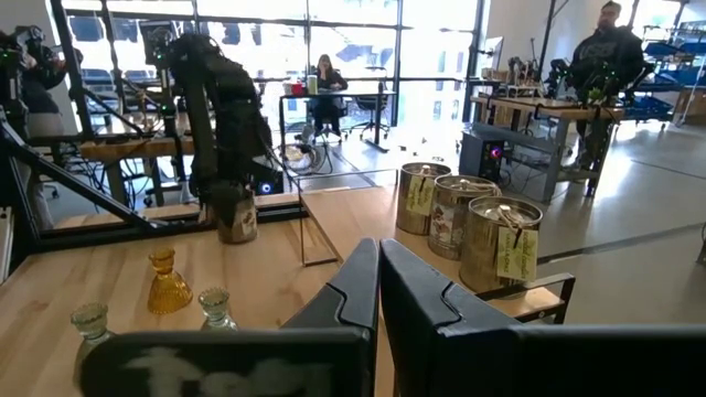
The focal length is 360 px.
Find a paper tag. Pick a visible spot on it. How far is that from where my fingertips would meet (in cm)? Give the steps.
Where the fingertips would meet: at (385, 256), depth: about 10.9 cm
Paper tag: at (515, 255), depth: about 35.0 cm
Ahead = object depth - fingertip depth = 35.0 - 10.9 = 24.1 cm
Right of the fingertips: about 15.0 cm
Down from the fingertips: about 4.0 cm
Distance = sqrt(ahead^2 + right^2 + down^2) = sqrt(24.1^2 + 15.0^2 + 4.0^2) = 28.7 cm
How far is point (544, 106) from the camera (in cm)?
298.1
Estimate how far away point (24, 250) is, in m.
0.712
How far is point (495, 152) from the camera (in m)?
3.466
